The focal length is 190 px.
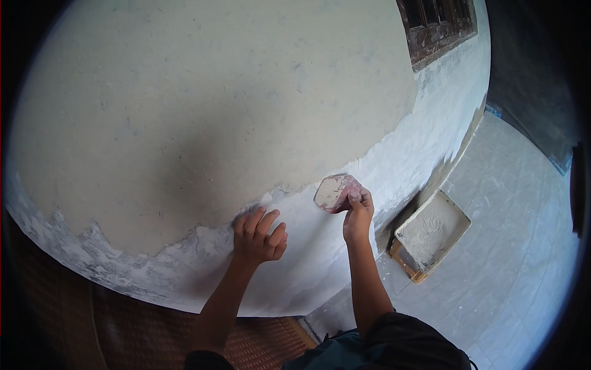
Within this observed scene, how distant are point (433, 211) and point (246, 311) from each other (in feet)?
3.298

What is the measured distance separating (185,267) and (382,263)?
4.152ft

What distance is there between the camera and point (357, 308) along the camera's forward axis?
33.0cm

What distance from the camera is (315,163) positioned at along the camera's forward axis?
0.355 m

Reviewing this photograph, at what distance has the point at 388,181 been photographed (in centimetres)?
58.1

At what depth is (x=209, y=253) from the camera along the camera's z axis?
0.348 m

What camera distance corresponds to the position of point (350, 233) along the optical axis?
0.383 meters

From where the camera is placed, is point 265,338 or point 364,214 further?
point 265,338

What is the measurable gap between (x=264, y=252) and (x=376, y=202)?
17.57 inches

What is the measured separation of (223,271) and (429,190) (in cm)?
125.3

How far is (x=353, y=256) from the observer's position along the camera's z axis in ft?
1.251

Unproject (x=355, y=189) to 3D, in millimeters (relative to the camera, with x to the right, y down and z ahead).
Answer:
(140, 1, 425)

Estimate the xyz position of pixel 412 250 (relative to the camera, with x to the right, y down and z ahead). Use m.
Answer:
(0.565, 0.293, 0.749)

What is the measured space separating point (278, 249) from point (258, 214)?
0.086 metres

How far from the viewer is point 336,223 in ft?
1.799

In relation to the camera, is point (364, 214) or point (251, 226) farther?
point (364, 214)

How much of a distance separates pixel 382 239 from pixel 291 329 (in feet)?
2.873

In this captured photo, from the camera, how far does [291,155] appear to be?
31.4 centimetres

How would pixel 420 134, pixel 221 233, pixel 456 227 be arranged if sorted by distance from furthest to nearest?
pixel 456 227 > pixel 420 134 > pixel 221 233

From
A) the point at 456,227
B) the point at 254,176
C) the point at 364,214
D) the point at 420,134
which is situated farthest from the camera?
the point at 456,227

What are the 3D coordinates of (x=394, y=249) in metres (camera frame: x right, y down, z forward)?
(0.649, 0.387, 1.066)

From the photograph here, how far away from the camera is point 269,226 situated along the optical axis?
30.4 centimetres

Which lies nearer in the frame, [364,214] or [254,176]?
[254,176]
